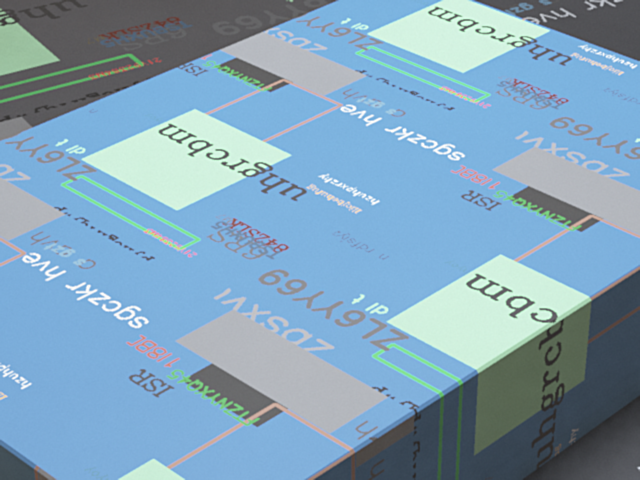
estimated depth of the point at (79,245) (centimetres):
53
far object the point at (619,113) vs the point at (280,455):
point at (619,113)
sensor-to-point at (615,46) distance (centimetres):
76
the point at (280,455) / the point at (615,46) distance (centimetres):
38
